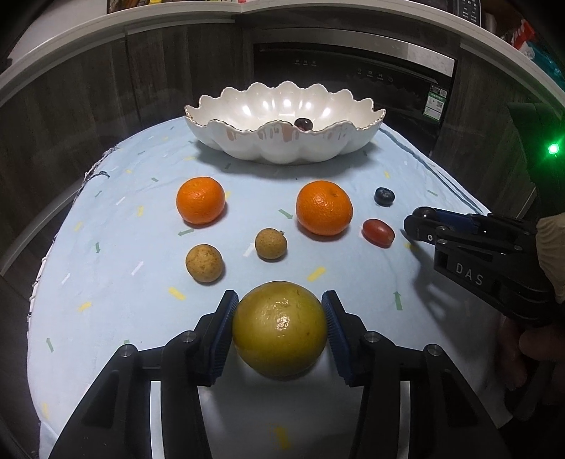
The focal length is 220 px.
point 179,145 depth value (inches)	12.2
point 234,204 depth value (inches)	8.1
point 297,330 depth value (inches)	3.3
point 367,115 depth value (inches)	11.3
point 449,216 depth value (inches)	6.0
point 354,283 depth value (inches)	5.8
